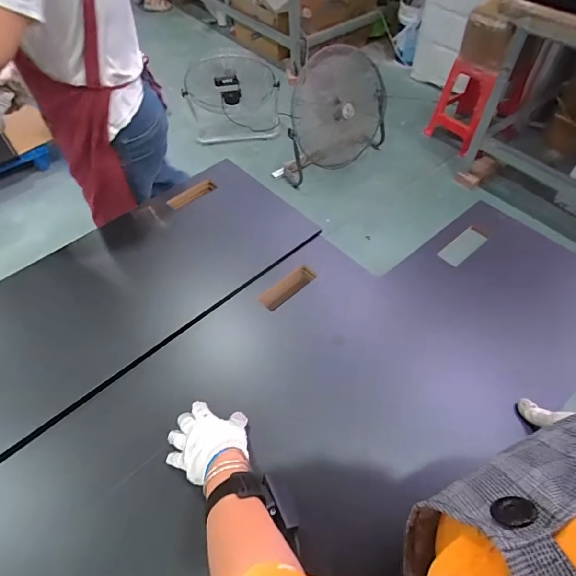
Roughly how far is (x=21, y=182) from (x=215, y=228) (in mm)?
2085

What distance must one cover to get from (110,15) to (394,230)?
1.56 metres

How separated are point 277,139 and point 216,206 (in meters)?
1.94

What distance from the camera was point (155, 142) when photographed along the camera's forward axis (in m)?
1.10

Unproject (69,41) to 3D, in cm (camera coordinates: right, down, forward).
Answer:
(-47.2, -53.2, 82.2)

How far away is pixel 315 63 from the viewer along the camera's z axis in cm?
195.3

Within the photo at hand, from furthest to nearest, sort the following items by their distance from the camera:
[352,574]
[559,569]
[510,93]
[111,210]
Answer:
[510,93]
[111,210]
[352,574]
[559,569]

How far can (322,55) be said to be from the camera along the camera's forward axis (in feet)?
6.25

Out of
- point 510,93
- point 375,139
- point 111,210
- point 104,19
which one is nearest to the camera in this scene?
point 104,19

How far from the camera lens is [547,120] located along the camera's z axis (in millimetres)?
2258

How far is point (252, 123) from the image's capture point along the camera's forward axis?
273.0 cm

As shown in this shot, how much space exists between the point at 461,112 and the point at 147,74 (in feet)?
7.10

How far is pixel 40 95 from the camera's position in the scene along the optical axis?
2.953 feet

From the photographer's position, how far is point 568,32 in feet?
4.76

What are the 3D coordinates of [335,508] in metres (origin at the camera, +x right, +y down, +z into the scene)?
(0.068, 0.317, 0.545)

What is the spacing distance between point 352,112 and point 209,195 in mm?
1381

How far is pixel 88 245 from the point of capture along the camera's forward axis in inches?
32.98

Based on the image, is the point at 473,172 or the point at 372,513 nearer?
the point at 372,513

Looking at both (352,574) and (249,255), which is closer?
(352,574)

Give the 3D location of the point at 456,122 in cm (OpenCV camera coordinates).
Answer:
(112.3, -110.0, 252.5)

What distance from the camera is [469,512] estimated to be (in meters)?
0.24

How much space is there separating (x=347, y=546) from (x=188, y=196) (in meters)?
0.81
